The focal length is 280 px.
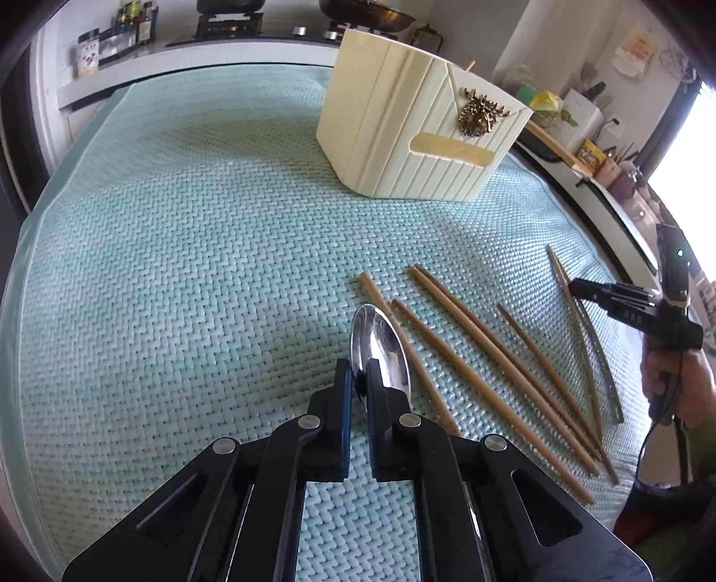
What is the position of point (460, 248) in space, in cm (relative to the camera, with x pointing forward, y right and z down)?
(21.2, 8.5, -3.9)

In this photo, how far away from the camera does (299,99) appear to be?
314mm

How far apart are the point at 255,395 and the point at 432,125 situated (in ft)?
0.658

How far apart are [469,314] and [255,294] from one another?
0.136 m

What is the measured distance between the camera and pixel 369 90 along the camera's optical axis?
0.507 ft

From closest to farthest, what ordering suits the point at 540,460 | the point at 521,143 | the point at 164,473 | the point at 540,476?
the point at 540,476
the point at 164,473
the point at 540,460
the point at 521,143

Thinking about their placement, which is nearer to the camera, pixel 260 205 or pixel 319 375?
pixel 319 375

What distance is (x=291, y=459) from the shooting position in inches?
2.45

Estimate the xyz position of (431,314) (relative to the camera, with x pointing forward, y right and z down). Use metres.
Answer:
(0.169, 0.047, 0.012)

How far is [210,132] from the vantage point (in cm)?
21.7

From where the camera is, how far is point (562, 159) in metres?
0.429

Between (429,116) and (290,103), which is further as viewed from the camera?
(290,103)

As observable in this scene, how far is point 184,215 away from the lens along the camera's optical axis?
156mm

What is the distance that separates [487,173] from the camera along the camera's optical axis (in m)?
0.228

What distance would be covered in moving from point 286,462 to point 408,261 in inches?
6.10

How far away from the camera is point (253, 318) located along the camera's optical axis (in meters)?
0.135

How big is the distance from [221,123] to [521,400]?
0.371 meters

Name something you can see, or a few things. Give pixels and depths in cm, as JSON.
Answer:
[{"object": "teal woven mat", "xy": [178, 268], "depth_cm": 13.6}, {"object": "cream ribbed utensil holder", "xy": [415, 130], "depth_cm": 16.6}, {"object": "steel spoon", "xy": [381, 344], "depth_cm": 13.0}]
